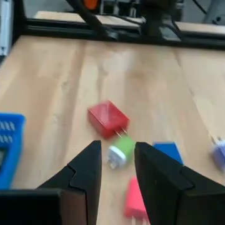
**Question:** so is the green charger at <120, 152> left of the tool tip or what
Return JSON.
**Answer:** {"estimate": false}

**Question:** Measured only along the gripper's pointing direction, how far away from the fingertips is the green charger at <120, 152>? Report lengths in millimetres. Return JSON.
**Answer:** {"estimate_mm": 142}

